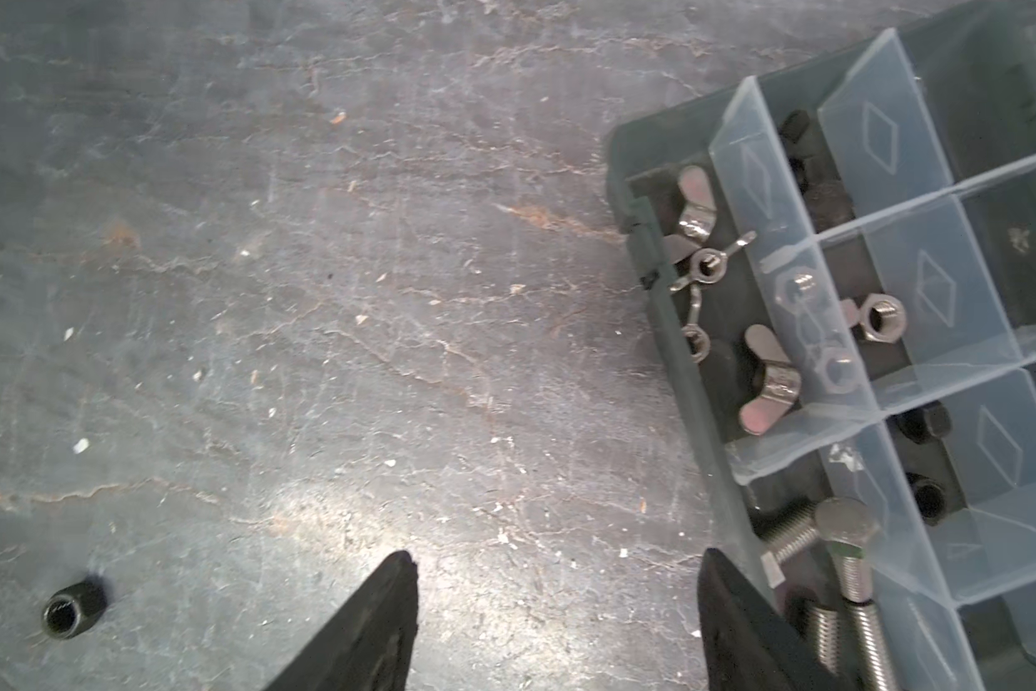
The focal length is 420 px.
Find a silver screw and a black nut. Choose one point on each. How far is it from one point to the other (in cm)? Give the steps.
Silver screw: at (844, 520), depth: about 18.9 cm
Black nut: at (72, 611), depth: about 21.7 cm
Difference across the image: about 38.4 cm
Depth difference = 21.7 - 18.9 = 2.8 cm
Distance = sqrt(difference across the image^2 + depth difference^2) = sqrt(38.4^2 + 2.8^2) = 38.5 cm
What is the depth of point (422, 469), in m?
0.228
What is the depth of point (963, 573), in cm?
17.5
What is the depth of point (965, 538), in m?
0.195
